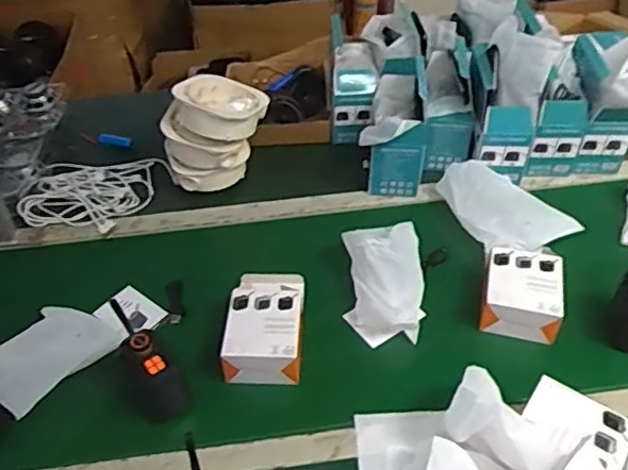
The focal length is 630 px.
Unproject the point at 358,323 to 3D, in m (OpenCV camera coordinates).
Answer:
(0.064, 0.129, 0.921)

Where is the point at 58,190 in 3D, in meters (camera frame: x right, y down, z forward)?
(-0.486, -0.084, 1.181)

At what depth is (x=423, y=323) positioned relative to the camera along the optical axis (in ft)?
3.048

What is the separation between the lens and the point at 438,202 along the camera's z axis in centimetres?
111.0

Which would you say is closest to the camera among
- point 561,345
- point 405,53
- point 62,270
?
point 561,345

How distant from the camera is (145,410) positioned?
822 mm

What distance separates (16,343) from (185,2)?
1785mm

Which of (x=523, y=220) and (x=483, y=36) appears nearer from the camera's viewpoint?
(x=523, y=220)

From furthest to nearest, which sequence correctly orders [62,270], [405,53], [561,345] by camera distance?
1. [405,53]
2. [62,270]
3. [561,345]

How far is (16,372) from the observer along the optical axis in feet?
2.718

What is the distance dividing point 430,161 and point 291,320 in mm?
457

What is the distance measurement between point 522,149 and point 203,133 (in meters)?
0.546

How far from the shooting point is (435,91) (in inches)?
46.37

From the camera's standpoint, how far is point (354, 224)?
1088mm

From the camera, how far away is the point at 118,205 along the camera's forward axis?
1.138 metres

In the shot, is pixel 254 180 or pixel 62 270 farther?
pixel 254 180

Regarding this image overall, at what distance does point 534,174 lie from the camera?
3.756ft

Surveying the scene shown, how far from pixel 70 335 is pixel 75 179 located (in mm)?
408

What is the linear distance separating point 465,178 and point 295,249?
320mm

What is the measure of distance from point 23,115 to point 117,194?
1.144ft

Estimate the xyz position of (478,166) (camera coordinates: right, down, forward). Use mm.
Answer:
(284, -119, 1094)

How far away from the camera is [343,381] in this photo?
88.0 centimetres
